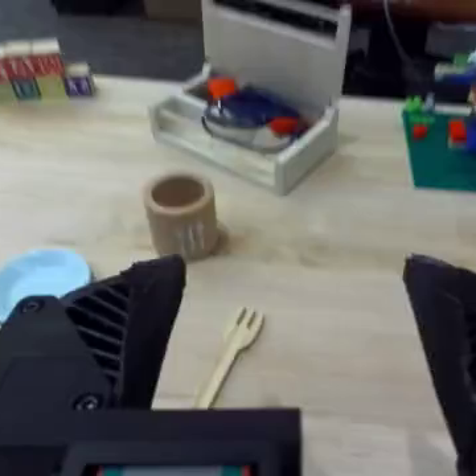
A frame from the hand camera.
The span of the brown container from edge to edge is 57 millimeters.
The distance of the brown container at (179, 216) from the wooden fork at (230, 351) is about 116 millimeters.
